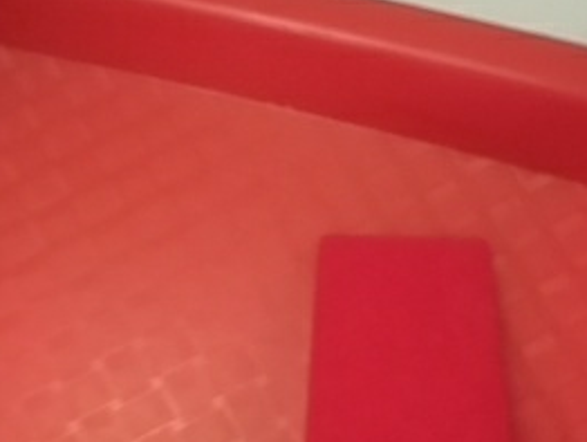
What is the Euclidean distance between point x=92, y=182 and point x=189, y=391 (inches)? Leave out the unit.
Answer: 1.8
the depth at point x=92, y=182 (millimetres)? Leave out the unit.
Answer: 145
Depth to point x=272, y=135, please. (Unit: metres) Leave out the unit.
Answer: 0.145
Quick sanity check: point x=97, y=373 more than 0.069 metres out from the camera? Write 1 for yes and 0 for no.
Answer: 1
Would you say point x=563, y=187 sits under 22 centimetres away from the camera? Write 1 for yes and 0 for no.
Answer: 1
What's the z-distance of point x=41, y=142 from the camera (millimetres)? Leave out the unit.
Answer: 150
